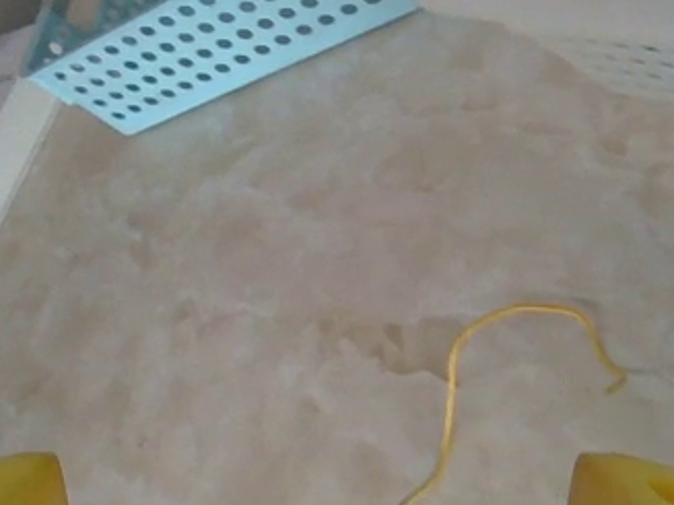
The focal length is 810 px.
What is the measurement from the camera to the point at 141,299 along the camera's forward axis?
0.450m

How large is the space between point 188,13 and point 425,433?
0.834ft

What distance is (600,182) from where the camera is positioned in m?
0.317

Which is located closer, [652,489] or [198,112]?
[652,489]

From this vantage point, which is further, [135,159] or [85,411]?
[135,159]

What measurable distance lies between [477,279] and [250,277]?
4.96 inches

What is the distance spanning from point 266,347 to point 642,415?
17.1 cm

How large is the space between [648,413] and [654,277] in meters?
0.048

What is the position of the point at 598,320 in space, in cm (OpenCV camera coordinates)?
(9.3, 2.4, 29.2)

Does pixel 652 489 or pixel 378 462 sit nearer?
pixel 652 489

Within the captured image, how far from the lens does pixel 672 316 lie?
27.7 cm

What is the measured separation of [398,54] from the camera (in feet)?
1.379

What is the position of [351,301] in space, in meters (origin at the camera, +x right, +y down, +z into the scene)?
(0.006, 0.021, 0.362)

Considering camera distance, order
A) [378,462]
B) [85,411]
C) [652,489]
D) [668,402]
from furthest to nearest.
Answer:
[85,411] → [378,462] → [668,402] → [652,489]

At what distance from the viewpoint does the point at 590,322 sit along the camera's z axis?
293 millimetres

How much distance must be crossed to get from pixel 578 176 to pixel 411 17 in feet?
0.502

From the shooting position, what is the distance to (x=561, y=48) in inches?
11.38

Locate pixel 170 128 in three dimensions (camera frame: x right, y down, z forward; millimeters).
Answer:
(-108, -80, 516)

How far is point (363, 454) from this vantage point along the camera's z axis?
1.058ft

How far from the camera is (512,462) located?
0.942 ft

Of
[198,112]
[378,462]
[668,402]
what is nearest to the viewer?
[668,402]

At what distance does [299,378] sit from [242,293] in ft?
0.215

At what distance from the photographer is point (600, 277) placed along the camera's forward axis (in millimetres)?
299
